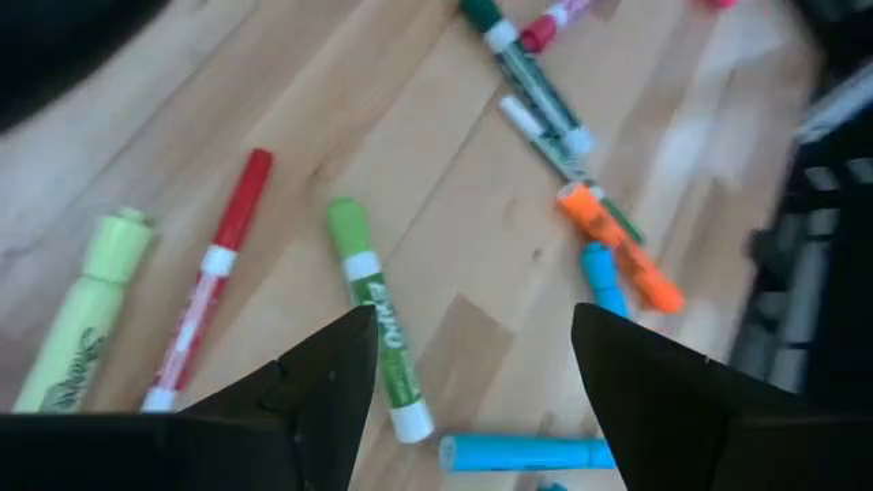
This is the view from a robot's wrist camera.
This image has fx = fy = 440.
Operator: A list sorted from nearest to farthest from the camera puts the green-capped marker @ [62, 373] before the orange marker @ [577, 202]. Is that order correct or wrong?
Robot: correct
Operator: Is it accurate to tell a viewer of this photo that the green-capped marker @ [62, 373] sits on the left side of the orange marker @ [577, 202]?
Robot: yes
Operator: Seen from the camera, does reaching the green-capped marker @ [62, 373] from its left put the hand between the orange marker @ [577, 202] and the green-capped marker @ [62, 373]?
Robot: no
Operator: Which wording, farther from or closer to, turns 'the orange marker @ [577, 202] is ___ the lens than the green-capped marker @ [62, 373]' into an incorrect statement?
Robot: closer to
